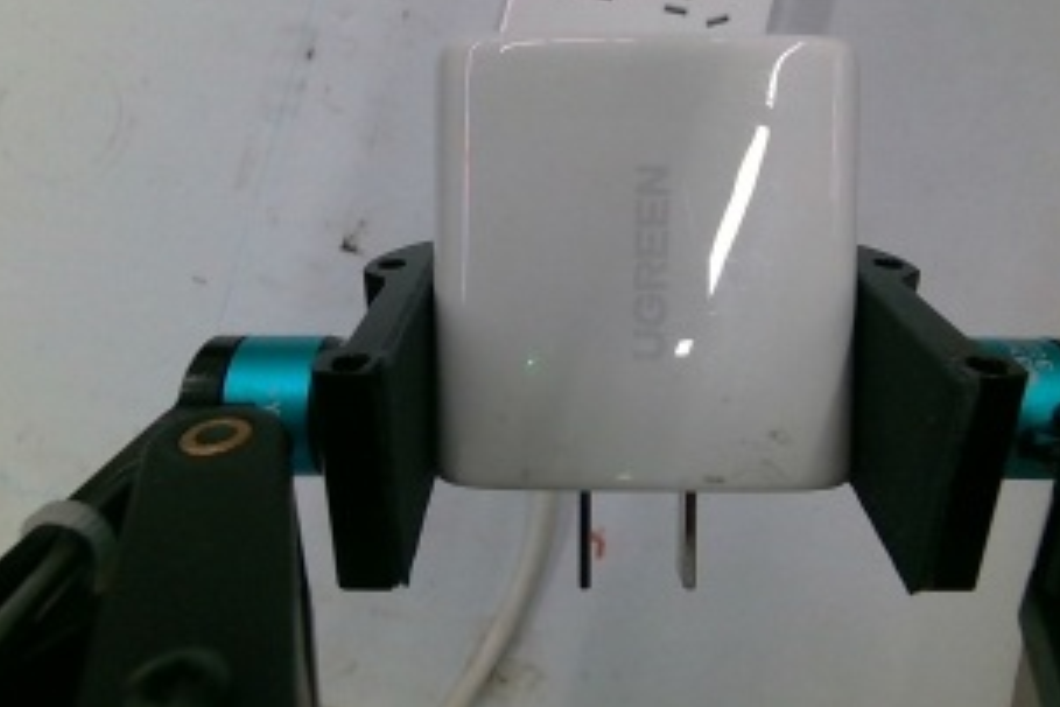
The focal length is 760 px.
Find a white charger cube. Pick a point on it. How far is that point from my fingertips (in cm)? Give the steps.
Where the fingertips would meet: pixel (628, 341), depth: about 11.4 cm
White charger cube: pixel (648, 243), depth: about 8.5 cm
Forward = object depth - fingertip depth = 8.5 - 11.4 = -2.9 cm
Right of the fingertips: about 0.0 cm
Down from the fingertips: about -1.3 cm
Straight-line distance = sqrt(forward^2 + right^2 + down^2) = sqrt((-2.9)^2 + 0.0^2 + (-1.3)^2) = 3.2 cm
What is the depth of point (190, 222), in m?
0.28
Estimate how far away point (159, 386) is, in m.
0.28
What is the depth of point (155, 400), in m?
0.28
